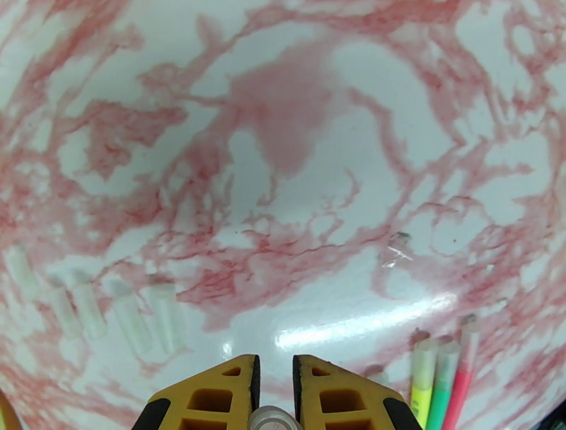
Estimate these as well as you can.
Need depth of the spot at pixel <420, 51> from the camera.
approx. 13.0 centimeters
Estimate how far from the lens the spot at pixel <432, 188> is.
approx. 14.5 centimeters
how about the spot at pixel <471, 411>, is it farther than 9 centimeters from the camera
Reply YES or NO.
YES
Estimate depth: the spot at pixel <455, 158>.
approx. 14.1 centimeters
